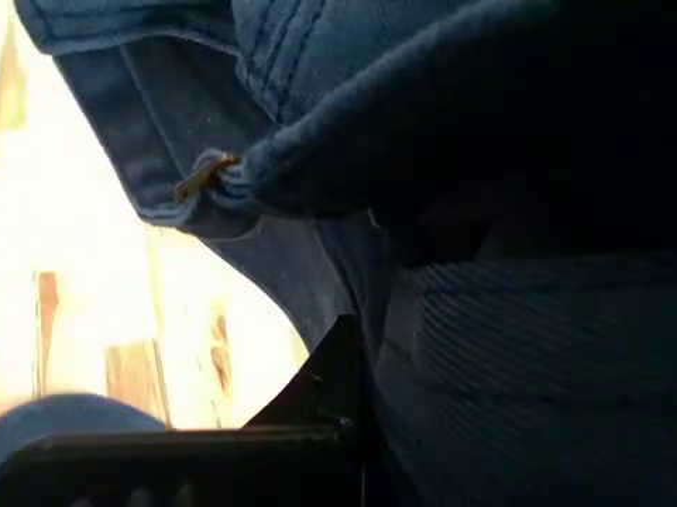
**Distance between the denim at (x=549, y=354) and the surface at (x=85, y=400) please
Give it in centimeters.**
33.3 cm.

**Please tell me the depth of the denim at (x=549, y=354) as seen from the camera. Give it in centimeters.**
5.0 cm.

**What is the distance between the camera and the surface at (x=48, y=179)? Give it in centimeters.**
35.6 cm.

**So how far away from us is the surface at (x=66, y=264) in this picture? Give it in centimeters.**
33.9 cm.

**Camera distance of the surface at (x=105, y=80)? Give it in centimeters.**
12.4 cm.

**What depth would a depth sensor at the camera report for the surface at (x=350, y=410)? Give it in centimeters.**
6.2 cm.

**Work out how far the surface at (x=92, y=410) is from the camera's viewpoint. Give it in centimeters.**
29.8 cm.

**The surface at (x=281, y=376) — depth? Give it in centimeters.**
32.2 cm.

